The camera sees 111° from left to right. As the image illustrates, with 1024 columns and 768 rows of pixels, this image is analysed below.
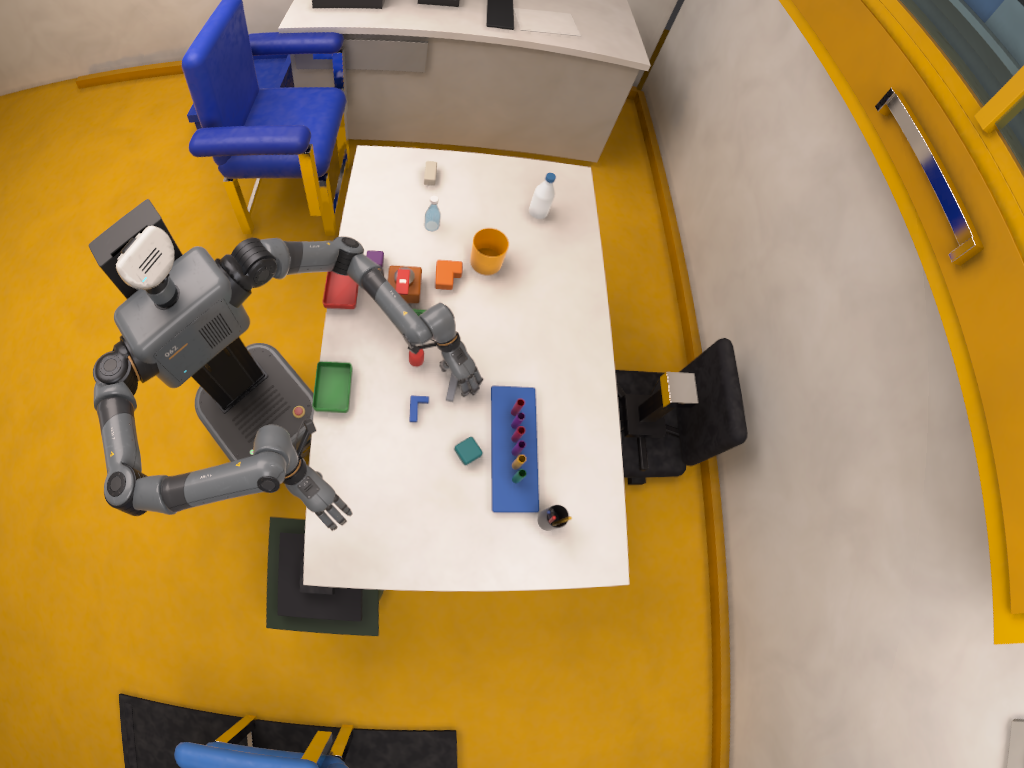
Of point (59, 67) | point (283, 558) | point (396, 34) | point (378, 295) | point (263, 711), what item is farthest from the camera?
point (59, 67)

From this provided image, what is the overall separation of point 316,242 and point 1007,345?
5.194 ft

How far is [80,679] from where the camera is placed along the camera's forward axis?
1503 mm

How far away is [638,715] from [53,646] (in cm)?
262.0

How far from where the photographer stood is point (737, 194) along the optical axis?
7.158 feet

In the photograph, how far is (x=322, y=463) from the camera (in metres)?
1.348

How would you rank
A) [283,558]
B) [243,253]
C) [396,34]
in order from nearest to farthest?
[243,253], [283,558], [396,34]

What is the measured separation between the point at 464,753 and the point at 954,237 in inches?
90.41

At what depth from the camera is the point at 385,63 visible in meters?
2.149

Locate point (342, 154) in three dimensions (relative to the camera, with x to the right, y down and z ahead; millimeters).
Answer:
(-889, -1203, 2508)

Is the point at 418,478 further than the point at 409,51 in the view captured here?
No

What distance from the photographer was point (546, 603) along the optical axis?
204.3 cm

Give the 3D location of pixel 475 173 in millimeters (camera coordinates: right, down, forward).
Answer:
(-130, -748, 1782)

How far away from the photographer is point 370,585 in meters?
1.262

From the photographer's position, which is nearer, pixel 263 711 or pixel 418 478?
pixel 418 478

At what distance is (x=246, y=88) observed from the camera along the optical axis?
1.878 metres

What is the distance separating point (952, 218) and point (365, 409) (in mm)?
1487

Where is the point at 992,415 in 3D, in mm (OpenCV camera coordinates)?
(886, 58, 693)

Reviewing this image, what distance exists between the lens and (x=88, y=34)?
2276 mm

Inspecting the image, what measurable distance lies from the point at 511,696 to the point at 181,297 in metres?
1.841

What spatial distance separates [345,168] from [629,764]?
317.6 centimetres

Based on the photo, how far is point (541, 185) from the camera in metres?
1.635
